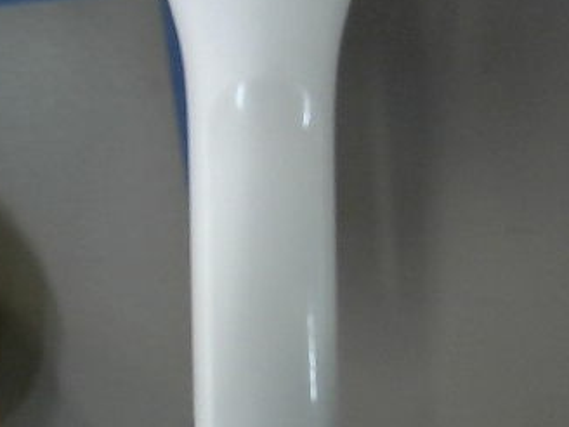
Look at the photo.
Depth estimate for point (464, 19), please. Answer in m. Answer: Approximately 0.184 meters
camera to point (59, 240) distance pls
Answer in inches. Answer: Approximately 7.8 inches
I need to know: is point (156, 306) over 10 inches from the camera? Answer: No
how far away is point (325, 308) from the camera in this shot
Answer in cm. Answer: Approximately 12.8 centimeters
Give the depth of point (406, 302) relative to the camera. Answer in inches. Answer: Approximately 8.5 inches
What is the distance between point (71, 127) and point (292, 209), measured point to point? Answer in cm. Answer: Approximately 8.4 centimeters
